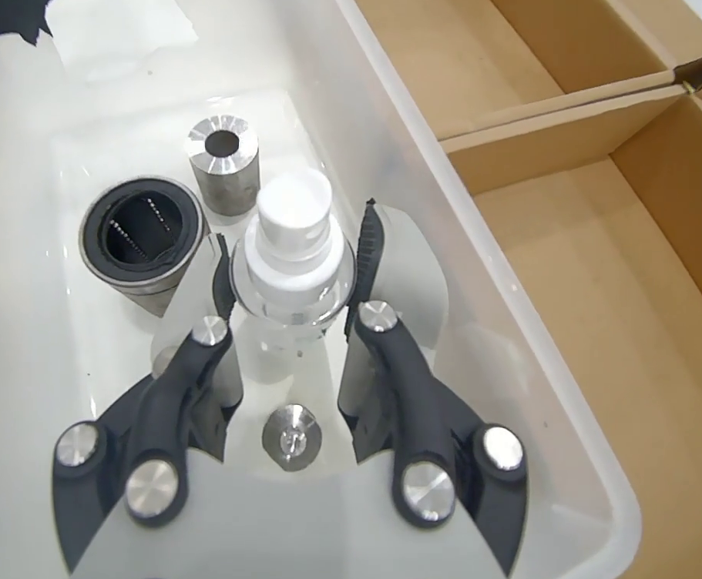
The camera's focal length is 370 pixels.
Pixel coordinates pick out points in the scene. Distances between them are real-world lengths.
[INFO] Euclidean the spot at pixel <149, 476>–the spot at pixel <428, 176>: 13.0 centimeters.
[INFO] depth order the spot at pixel <674, 540> vs the spot at pixel <470, 358> - farther: The spot at pixel <674, 540>.
[INFO] black-lined bearing position in the image: <143, 245>
